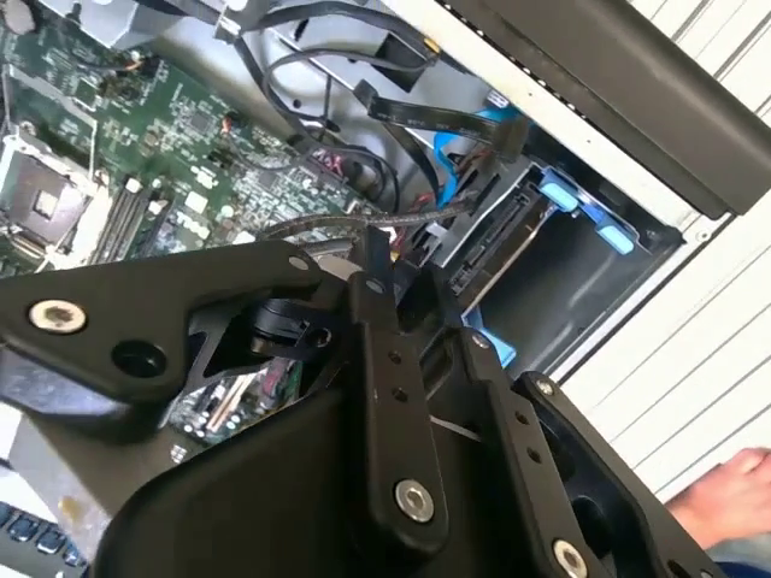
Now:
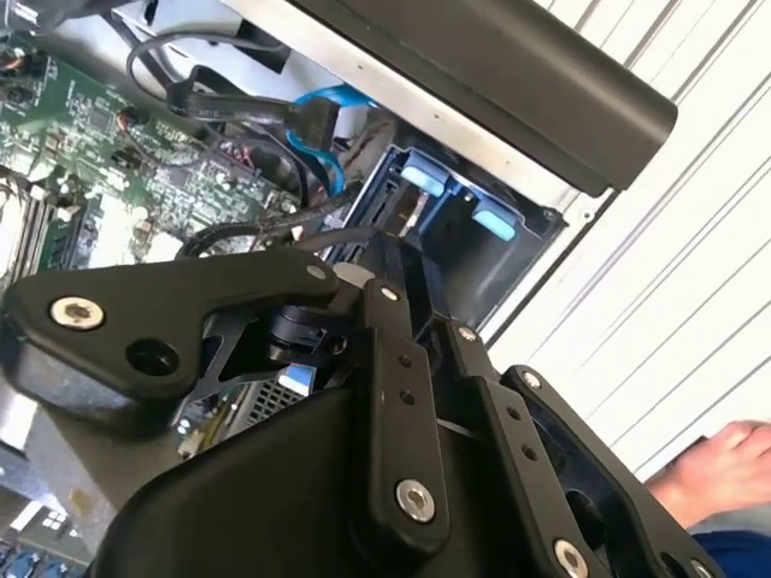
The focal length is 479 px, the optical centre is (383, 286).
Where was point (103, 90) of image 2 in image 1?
[206, 95]
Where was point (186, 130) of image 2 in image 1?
[280, 137]
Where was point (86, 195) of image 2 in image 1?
[175, 191]
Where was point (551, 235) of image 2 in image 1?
[662, 251]
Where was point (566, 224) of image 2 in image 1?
[684, 242]
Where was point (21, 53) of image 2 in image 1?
[137, 56]
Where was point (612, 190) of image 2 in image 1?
[730, 215]
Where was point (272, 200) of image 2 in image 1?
[356, 207]
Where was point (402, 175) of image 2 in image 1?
[542, 190]
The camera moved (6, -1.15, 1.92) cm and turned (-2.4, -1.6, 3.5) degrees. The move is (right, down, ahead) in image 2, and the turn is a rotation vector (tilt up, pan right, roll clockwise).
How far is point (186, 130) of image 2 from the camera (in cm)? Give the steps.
In image 1: (280, 137)
Lens distortion: small
With the camera's turn undone = (280, 137) rotated by (2.4, 1.6, -3.5) degrees = (283, 122)
Disparity in x = 283 − 186 = 97 px
Pixels from centre = 283 − 383 = -100 px
Depth = (focal length × move right − pixels from centre × move ahead) ÷ disparity = (479 × 6 − (-100) × 1.92) ÷ 97 = (2874 − (-192)) ÷ 97 = 3066 ÷ 97 = 31.6 cm
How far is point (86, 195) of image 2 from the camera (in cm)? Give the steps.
In image 1: (175, 191)
Lens distortion: small
With the camera's turn undone = (175, 191) rotated by (2.4, 1.6, -3.5) degrees = (183, 184)
Disparity in x = 183 − 86 = 97 px
Pixels from centre = 183 − 383 = -200 px
Depth = (focal length × move right − pixels from centre × move ahead) ÷ disparity = (479 × 6 − (-200) × 1.92) ÷ 97 = (2874 − (-384)) ÷ 97 = 3258 ÷ 97 = 33.6 cm
